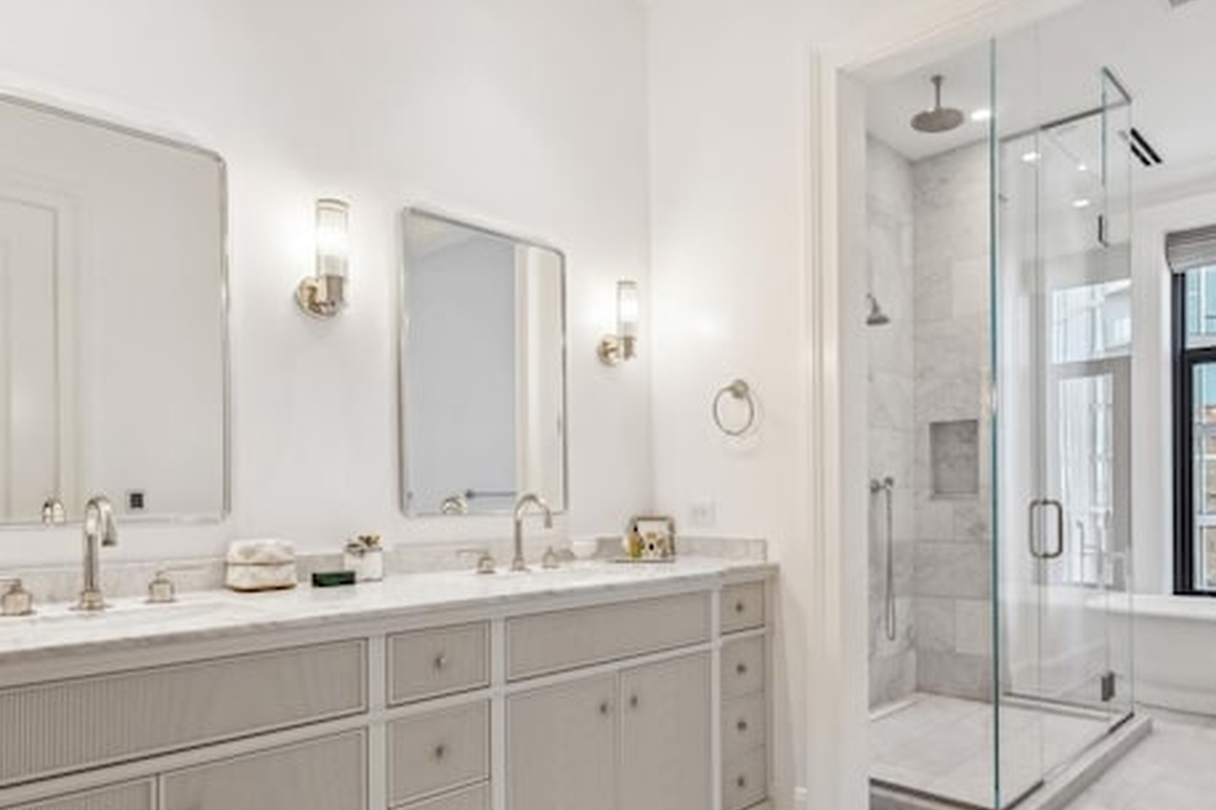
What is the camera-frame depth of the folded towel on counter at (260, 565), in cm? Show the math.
Edges: (225, 565), (297, 565)
Actual size across the view ≈ 17.3 cm
Size in the image = 297 − 225 = 72 px
Focal length ≈ 820 px
Depth = focal length × actual size ÷ size in the image = 820 × 17.3 ÷ 72 = 197.0 cm
